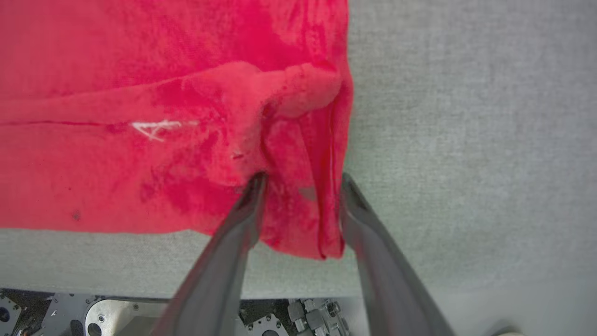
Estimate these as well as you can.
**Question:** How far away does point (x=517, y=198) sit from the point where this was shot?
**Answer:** 4.3 inches

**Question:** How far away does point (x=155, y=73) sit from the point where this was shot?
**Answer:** 3.8 inches

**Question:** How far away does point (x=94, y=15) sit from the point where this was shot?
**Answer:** 3.6 inches

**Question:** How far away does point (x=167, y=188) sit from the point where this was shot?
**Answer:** 4.2 inches

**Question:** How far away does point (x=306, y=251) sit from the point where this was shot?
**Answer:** 4.4 inches

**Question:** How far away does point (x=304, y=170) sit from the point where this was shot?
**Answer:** 4.1 inches

